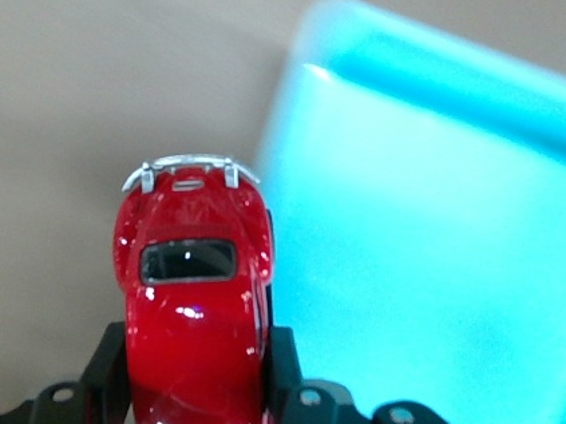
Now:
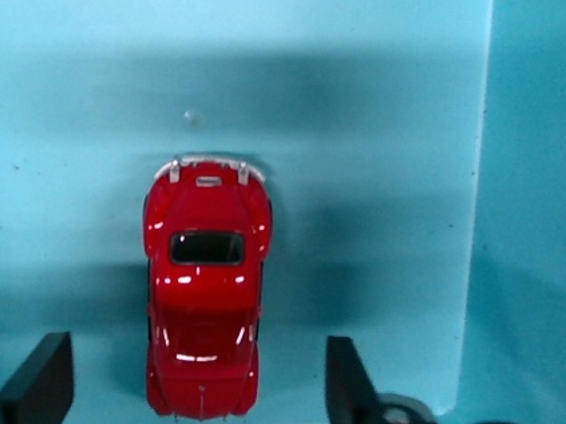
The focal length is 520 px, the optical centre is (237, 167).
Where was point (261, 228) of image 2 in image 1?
moved
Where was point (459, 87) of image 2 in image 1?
[542, 382]
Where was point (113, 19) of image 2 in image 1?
[372, 275]
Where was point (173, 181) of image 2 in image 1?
moved
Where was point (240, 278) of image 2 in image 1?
moved
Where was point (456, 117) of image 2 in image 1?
[535, 398]
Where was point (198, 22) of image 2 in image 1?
[417, 294]
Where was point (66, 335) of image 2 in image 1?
on the gripper
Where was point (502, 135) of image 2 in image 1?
out of view
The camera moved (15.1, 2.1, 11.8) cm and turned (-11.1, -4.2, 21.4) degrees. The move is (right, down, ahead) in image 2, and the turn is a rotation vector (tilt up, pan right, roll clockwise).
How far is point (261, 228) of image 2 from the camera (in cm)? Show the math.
In image 1: it moved, so can't triangulate
Depth by eye ~ 17.4 cm
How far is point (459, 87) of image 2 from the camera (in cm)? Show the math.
In image 1: (542, 382)
Lens distortion: small
With the camera's turn undone = (542, 382) rotated by (11.1, 4.2, -21.4) degrees = (623, 150)
Disparity in x = 623 - 459 = 164 px
Pixels from centre = 623 - 237 = 386 px
Depth = (focal length * move right - pixels from centre * move ahead) / disparity = (520 * 15.1 - 386 * 11.8) / 164 = (7852 - 4554.8) / 164 = 3297.2 / 164 = 20.1 cm
